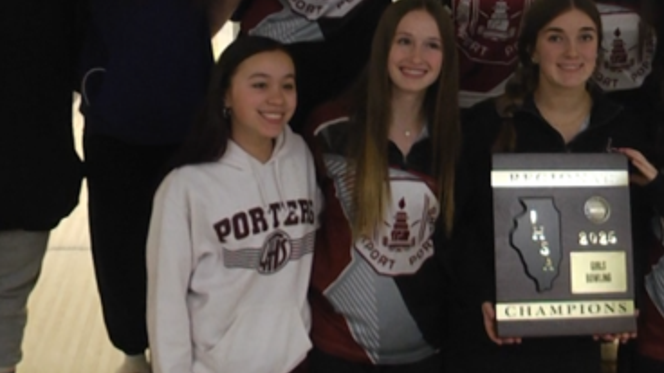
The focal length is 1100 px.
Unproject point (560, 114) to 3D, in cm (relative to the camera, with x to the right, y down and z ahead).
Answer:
(37, -12, 176)

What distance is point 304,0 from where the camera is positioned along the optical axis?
1.95m

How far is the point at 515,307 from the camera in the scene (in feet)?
5.47

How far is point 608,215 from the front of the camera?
1675 millimetres

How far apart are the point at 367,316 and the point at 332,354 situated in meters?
0.08

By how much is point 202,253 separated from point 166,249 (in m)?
0.06

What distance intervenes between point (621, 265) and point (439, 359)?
356 mm

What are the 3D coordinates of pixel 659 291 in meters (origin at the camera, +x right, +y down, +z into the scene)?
(0.54, 0.17, 1.78)

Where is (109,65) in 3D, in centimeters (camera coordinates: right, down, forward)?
(-38, -21, 190)

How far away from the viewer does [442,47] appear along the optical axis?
1.70 metres

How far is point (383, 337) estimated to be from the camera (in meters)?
1.77

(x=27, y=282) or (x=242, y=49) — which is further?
(x=27, y=282)

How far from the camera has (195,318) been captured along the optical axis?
1.70 metres

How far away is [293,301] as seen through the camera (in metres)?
1.74

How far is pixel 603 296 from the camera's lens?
168 centimetres

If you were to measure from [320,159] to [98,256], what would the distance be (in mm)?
489

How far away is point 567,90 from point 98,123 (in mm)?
804

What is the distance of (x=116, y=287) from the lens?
2.04 m

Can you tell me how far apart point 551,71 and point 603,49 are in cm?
30
